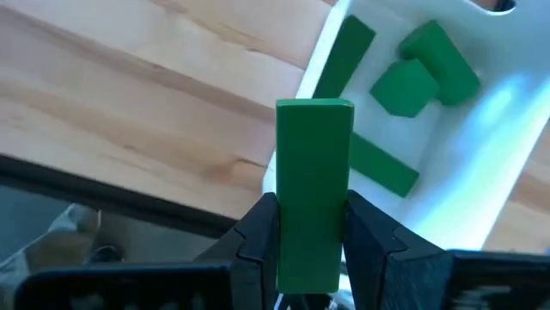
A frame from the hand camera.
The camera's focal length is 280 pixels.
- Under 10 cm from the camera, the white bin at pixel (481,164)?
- Nope
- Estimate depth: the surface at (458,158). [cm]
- Roughly 21.4 cm
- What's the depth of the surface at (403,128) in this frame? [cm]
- Roughly 23.7 cm
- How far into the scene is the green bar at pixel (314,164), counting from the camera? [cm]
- Roughly 9.0 cm
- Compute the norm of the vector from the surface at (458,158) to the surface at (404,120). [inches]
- Roughly 2.0 in
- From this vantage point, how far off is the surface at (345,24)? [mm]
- Roughly 198 mm
